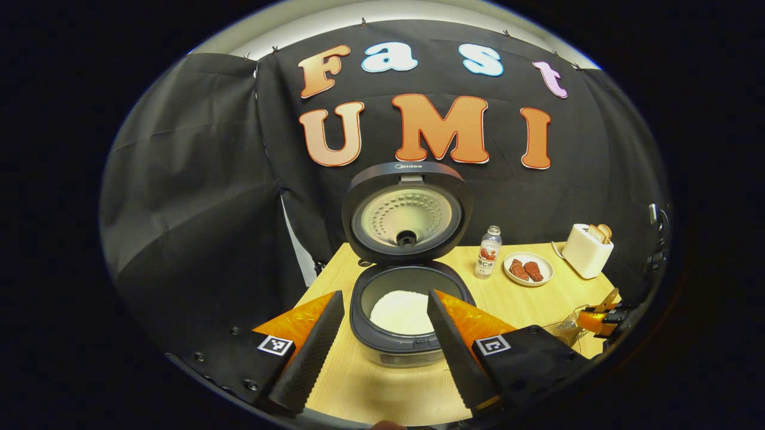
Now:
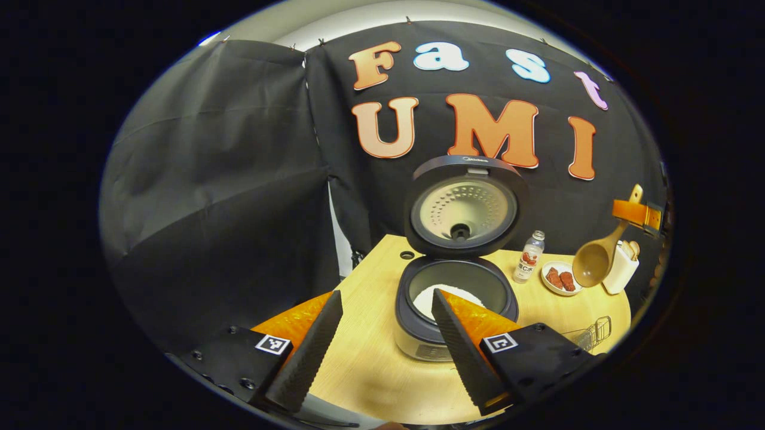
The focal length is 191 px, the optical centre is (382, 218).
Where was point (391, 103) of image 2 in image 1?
[337, 109]
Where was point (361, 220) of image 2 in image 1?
[318, 230]
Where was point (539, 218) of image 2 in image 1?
[493, 213]
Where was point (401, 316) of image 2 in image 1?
[356, 329]
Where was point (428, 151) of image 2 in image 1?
[375, 156]
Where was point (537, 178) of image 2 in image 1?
[488, 172]
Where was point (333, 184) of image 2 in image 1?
[285, 196]
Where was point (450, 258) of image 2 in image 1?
[402, 264]
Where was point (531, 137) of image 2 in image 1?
[480, 132]
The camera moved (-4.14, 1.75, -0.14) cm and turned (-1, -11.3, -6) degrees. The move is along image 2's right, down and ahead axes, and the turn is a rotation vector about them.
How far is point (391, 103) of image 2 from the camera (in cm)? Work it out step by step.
Match in image 1: (337, 109)
Lens distortion: too large to triangulate
Depth by eye ≈ 69.3 cm
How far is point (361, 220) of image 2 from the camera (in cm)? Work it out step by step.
Match in image 1: (318, 230)
Lens distortion: small
Without the rotation = (318, 230) rotated by (1, 11.3, 6) degrees = (357, 222)
Disparity in x = 357 - 361 = -4 px, too small to triangulate
Depth by eye ≈ 112.1 cm
